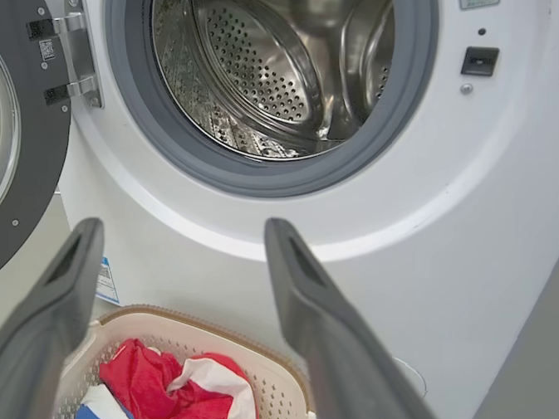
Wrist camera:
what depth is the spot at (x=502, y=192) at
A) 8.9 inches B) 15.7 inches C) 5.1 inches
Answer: B)
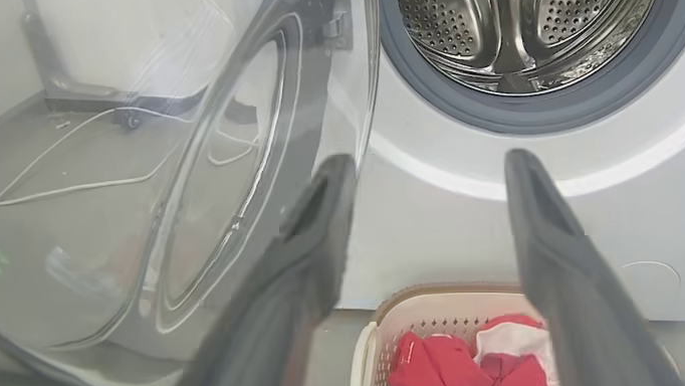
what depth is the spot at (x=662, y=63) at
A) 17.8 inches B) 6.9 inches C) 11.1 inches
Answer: A)
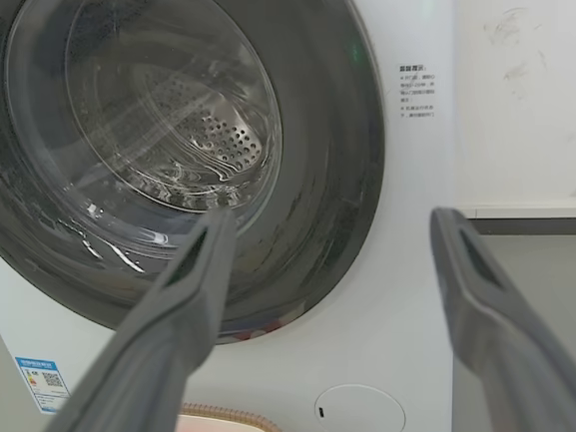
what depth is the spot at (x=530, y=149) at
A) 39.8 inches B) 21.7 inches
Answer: A)
